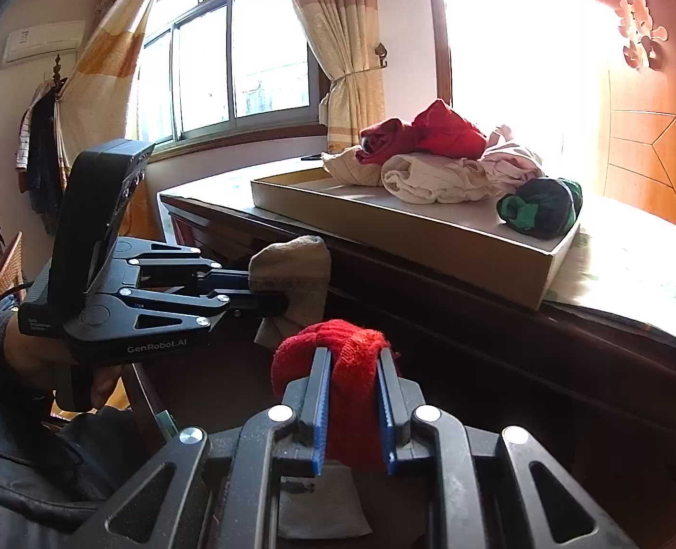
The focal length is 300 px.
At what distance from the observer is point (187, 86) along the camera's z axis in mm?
1491

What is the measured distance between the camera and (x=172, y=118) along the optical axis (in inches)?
62.61

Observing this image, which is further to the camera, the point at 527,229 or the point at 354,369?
the point at 527,229

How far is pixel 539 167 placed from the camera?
0.702ft

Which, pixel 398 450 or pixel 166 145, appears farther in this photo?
pixel 166 145

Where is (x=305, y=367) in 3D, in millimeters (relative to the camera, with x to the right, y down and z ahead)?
(-14, 38, 117)

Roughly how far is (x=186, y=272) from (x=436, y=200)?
0.838 ft

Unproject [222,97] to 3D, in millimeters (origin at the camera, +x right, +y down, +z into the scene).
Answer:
(-715, -1084, 1466)

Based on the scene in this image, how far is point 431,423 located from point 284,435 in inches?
1.57

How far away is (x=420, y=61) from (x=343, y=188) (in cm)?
110.7

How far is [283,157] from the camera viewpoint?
4.582 ft

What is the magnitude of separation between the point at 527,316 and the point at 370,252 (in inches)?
4.23

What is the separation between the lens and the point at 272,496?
0.05 m

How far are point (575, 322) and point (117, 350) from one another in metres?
0.23

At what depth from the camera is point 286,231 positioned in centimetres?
25.1

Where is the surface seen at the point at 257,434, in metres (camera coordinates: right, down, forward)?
(-0.021, 0.041, 0.066)

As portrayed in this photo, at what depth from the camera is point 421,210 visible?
11.07 inches

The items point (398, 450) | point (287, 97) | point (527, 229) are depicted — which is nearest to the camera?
point (398, 450)

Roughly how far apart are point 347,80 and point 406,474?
53.53 inches

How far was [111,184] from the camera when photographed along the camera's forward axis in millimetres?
95

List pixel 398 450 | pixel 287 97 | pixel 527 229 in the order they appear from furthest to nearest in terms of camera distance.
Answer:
pixel 287 97, pixel 527 229, pixel 398 450

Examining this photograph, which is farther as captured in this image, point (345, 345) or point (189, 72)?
point (189, 72)

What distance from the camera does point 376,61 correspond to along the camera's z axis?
1.05 meters
